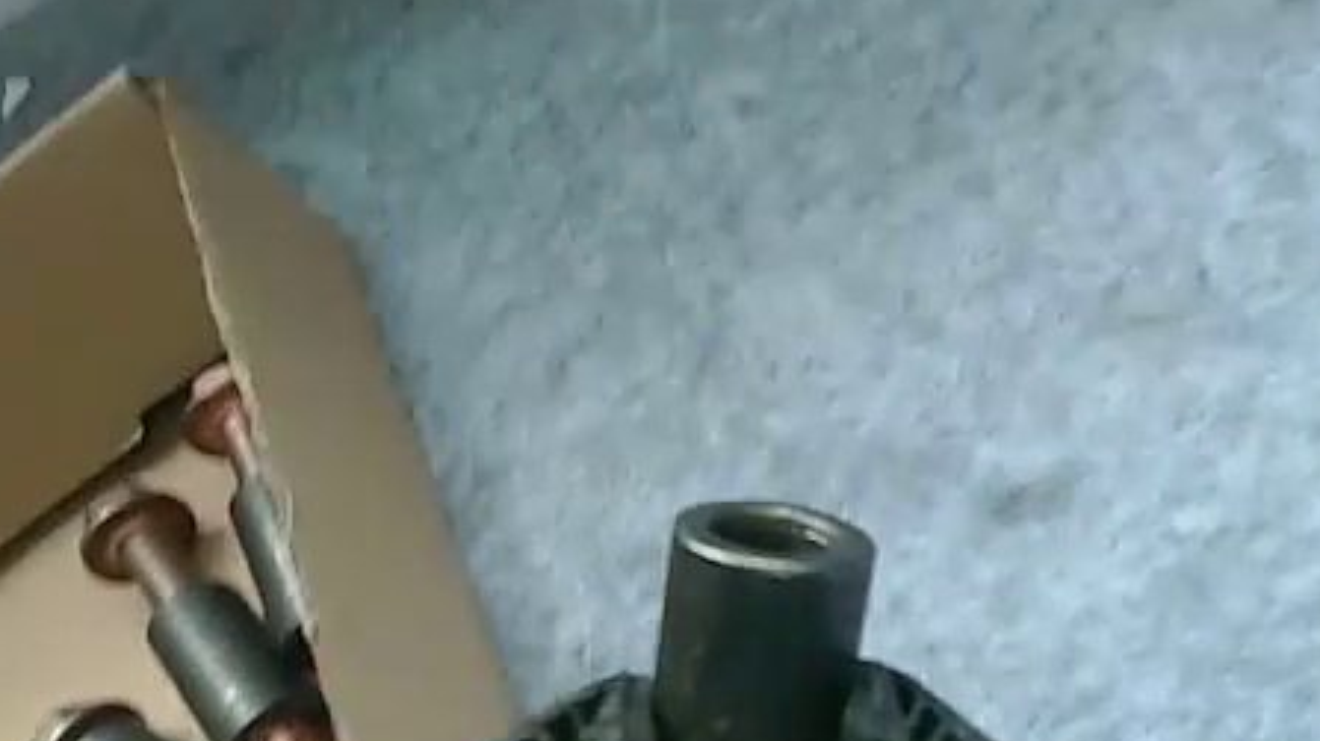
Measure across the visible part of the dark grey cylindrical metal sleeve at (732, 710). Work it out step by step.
Actual size: about 1.7 cm
Opposite edges: (649, 700), (840, 724)
Apparent size = sqrt((840 - 649)^2 + (724 - 700)^2) = 193 px
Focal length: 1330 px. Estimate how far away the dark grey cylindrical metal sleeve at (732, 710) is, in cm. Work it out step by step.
Depth = focal length * actual size / apparent size = 1330 * 1.7 / 193 = 11.7 cm
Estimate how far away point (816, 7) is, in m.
0.256
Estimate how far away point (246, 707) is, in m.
0.222
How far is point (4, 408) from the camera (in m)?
0.265
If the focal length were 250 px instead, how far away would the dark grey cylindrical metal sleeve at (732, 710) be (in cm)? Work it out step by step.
Depth = focal length * actual size / apparent size = 250 * 1.7 / 193 = 2.2 cm
